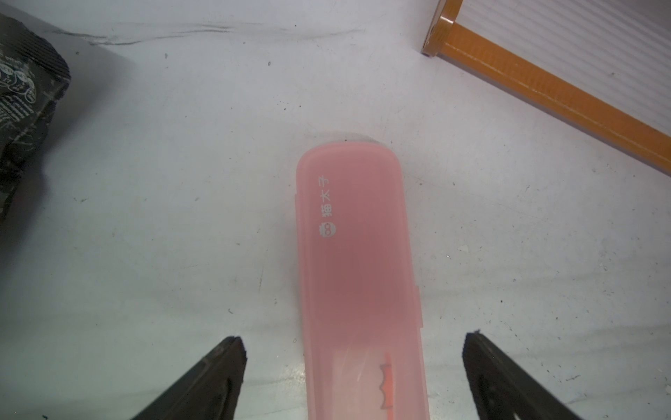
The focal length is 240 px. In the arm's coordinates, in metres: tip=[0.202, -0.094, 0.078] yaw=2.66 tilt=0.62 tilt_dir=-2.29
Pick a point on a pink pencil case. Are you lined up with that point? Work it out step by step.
Pink pencil case: at (355, 273)
Where the gripper would land if lowered straight down: (330, 305)
Offset right in the picture: about 0.017 m
Offset up in the picture: about 0.020 m
Picture right, in the arm's axes = (cos(yaw), sin(yaw)) = (cos(2.66), sin(2.66)) = (-0.886, 0.463)
Picture up, in the arm's axes = (-sin(yaw), cos(yaw)) = (-0.463, -0.886)
Move = offset right * picture right + offset up * picture up = 0.017 * (-0.886, 0.463) + 0.020 * (-0.463, -0.886) = (-0.024, -0.010) m
New position = tip + move = (0.202, -0.094) + (-0.024, -0.010) = (0.178, -0.104) m
Distance to move = sqrt((-0.024)^2 + (-0.010)^2) = 0.026 m
Lined up (within 0.02 m)? 0.026 >= 0.02, so no
